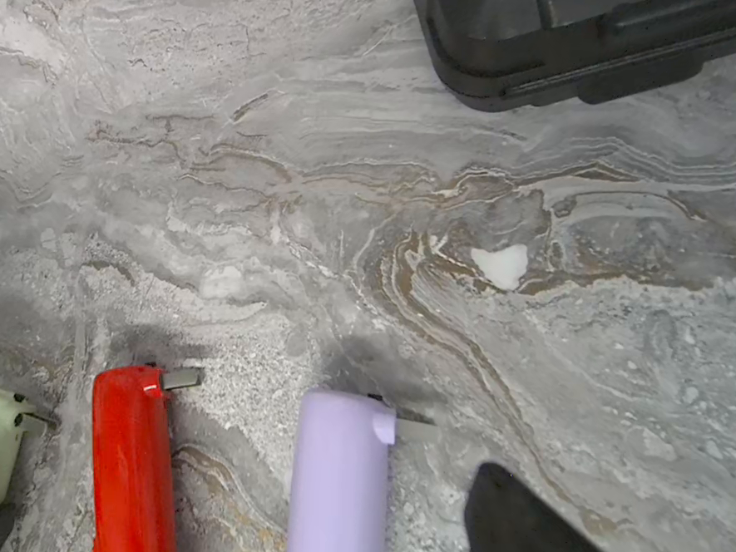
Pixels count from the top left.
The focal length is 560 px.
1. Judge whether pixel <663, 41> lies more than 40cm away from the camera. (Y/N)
N
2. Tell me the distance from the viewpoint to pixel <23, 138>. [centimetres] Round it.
approx. 33cm
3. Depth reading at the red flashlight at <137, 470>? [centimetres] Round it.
approx. 25cm
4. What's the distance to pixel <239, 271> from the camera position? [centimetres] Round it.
approx. 29cm
